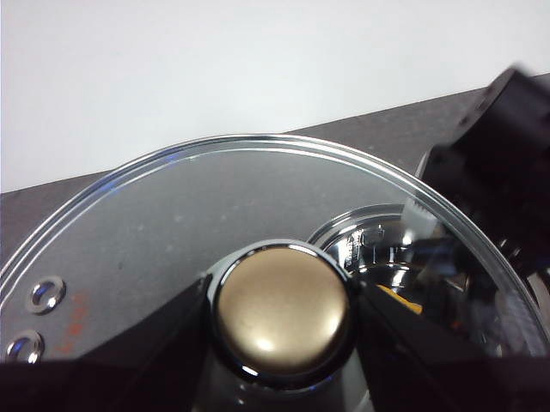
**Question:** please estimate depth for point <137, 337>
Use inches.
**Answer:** 3.5 in

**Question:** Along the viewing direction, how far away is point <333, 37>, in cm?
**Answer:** 78.3 cm

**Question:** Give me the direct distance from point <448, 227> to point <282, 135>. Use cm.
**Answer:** 9.3 cm

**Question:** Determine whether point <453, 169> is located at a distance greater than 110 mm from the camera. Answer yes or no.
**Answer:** yes

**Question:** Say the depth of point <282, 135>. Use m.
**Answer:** 0.206 m

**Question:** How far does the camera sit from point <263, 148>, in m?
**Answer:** 0.204 m

